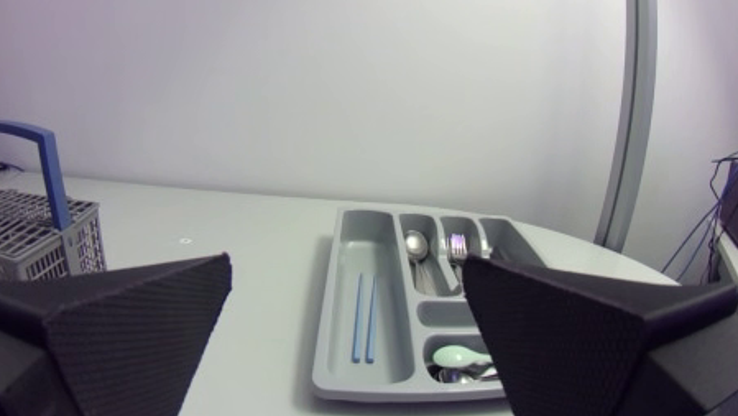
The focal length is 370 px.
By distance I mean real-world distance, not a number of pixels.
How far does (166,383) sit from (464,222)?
0.556m

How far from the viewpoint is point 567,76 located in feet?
2.501

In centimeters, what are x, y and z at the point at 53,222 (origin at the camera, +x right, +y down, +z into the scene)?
(-28.4, 2.3, 25.0)

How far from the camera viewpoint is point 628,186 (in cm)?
59.7

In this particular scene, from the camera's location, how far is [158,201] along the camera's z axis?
68.0 cm

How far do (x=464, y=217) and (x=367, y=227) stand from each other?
15.5cm

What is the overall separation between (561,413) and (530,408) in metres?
0.012

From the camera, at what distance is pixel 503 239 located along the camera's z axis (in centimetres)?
58.3

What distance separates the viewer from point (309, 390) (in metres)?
0.296

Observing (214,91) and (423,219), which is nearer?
(423,219)

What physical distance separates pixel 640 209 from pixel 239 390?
1108mm

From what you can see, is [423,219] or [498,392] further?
[423,219]

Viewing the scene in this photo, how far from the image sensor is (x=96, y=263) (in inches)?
12.74

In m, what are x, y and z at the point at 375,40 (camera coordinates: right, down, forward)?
(0.016, -0.342, 0.712)

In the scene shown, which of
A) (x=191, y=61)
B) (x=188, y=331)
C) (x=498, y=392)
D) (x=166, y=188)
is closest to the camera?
(x=188, y=331)

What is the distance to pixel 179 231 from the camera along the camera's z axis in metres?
0.567

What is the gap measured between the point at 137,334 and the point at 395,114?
0.751 meters

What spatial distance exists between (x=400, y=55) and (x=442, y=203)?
34.2 centimetres

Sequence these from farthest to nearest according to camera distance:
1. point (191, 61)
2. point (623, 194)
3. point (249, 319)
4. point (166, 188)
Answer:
point (166, 188) → point (191, 61) → point (623, 194) → point (249, 319)

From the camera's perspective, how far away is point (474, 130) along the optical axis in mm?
792

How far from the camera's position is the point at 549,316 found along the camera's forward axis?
65 mm

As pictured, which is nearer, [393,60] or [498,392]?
[498,392]

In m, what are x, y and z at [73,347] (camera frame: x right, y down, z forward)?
(-0.044, 0.023, 0.041)
